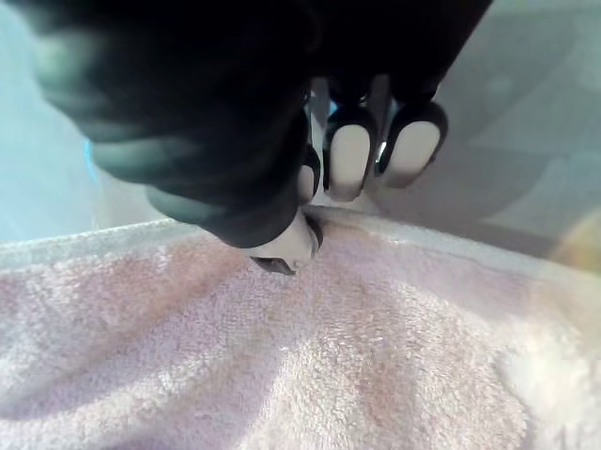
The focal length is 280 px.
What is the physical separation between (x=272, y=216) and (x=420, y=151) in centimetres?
6.6

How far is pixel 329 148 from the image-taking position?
0.332 ft

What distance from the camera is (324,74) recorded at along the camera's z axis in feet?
0.23

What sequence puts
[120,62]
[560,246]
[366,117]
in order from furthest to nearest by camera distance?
[560,246]
[366,117]
[120,62]

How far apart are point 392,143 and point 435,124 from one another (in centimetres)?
1.5

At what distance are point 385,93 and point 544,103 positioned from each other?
2.60 inches

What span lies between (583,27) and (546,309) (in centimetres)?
11.2

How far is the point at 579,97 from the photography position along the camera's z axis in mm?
103

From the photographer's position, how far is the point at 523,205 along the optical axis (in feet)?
0.39

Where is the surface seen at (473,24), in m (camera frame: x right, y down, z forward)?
(0.040, -0.047, 0.061)

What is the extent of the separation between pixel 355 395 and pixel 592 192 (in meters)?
0.12

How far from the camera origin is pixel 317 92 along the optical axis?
0.11 meters

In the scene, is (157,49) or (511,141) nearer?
(157,49)

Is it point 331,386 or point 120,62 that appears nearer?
point 120,62

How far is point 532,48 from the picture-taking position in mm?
104

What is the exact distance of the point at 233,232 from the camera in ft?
0.25

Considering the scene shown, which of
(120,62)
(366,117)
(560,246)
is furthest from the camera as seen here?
(560,246)

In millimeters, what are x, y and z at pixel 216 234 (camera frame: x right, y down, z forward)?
(-22, 0, 80)

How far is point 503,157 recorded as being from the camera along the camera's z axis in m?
0.11

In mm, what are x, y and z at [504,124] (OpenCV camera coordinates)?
(84, -44, 112)

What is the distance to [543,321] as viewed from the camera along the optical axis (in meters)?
0.12

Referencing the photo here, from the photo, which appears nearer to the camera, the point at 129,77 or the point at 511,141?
the point at 129,77

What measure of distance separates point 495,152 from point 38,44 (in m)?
0.14
